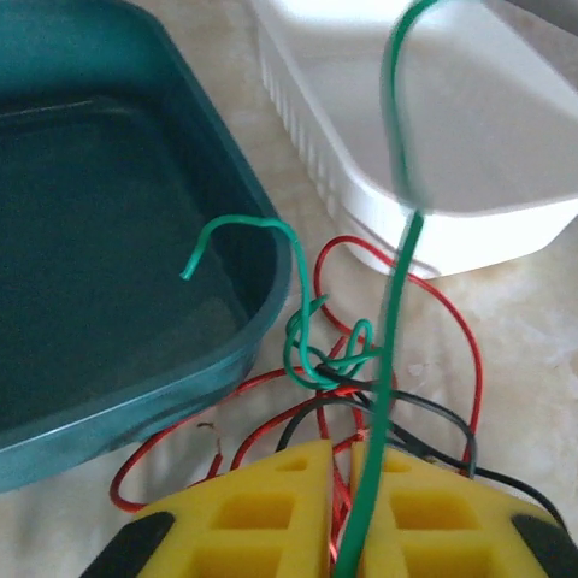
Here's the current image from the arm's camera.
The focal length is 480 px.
**fingertips to the teal tub at pixel (x=249, y=325), forward component along the gripper's pointing direction only (cm)? Round it.**
7

**Should the end effector go left or right so it's aligned with the teal tub at pixel (x=249, y=325)?**
left

**Along the gripper's axis, how far is the white dish at pixel (x=491, y=133) ahead of the jaws (cm)? Round it.**
29

**Compute the x-y correction (gripper frame, no approach) needed to point the gripper at the white dish at pixel (x=491, y=133). Report lengths in cm. Round it.**
right 11, up 3

